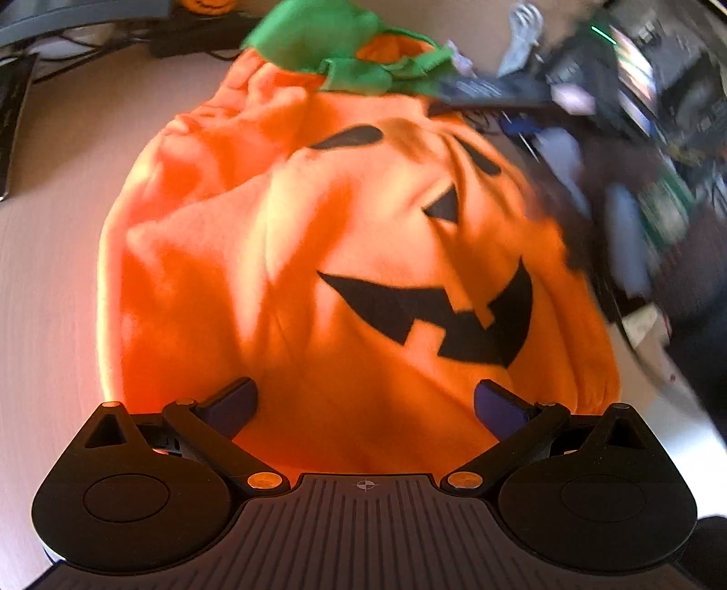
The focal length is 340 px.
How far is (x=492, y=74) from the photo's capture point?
0.43m

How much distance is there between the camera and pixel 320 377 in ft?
0.47

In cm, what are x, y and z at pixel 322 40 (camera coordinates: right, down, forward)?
(-3.0, -18.9, 19.0)

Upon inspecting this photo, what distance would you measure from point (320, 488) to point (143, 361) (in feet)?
0.31

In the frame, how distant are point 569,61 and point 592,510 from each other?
0.52 metres

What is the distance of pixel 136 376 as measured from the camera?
11.0cm

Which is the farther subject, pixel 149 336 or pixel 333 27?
pixel 333 27

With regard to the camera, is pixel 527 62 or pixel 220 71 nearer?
pixel 220 71

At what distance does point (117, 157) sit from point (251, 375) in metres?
0.17

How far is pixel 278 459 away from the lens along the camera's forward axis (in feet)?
0.42

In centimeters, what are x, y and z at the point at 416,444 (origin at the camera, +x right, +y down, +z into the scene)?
(2.4, 6.4, 14.4)

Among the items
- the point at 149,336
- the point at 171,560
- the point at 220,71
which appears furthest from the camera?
the point at 220,71

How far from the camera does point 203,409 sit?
0.10m

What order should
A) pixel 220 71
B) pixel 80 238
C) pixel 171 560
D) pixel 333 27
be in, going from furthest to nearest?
pixel 220 71
pixel 333 27
pixel 80 238
pixel 171 560

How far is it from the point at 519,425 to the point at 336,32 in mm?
265

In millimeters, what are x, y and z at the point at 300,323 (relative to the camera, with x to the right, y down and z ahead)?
(-28, 9, 149)

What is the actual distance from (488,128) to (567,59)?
0.17 meters

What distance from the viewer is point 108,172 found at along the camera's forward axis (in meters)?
0.16

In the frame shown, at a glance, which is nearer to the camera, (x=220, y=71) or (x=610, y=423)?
(x=610, y=423)

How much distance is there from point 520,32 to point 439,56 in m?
0.24

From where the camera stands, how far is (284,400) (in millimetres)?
138

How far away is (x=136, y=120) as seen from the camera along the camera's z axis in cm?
18.2

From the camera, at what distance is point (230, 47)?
0.833 feet
